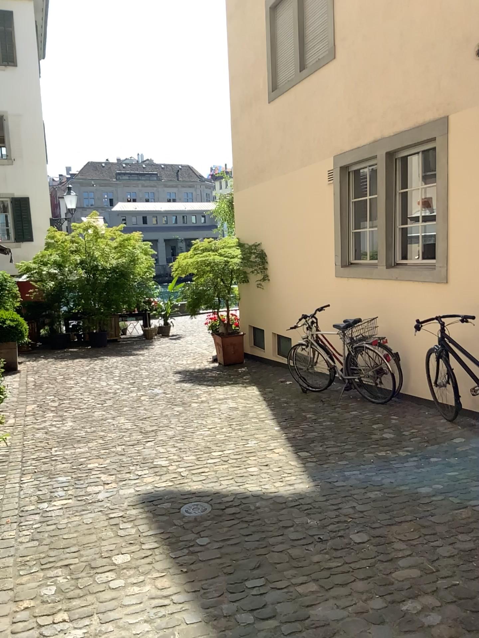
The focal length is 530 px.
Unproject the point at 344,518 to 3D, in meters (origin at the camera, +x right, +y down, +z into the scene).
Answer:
(0.58, 1.13, 3.00)

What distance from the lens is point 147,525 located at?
2.99 metres

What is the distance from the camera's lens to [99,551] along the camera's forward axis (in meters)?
2.74

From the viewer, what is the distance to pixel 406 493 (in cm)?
333

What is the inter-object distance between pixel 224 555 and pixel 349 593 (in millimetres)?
648

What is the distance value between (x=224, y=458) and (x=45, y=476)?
51.9 inches

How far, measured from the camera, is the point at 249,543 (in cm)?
274

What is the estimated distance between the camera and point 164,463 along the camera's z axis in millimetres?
4000

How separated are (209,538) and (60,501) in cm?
117

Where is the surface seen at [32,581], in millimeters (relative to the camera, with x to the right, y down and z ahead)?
(-973, 1234, 2494)

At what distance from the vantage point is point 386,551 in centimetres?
262

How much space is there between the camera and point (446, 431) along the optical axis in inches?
183

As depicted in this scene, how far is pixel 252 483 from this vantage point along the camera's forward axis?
3566 millimetres

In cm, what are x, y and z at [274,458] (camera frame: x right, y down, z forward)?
(26, 108, 407)

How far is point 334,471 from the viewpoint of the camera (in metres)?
3.78
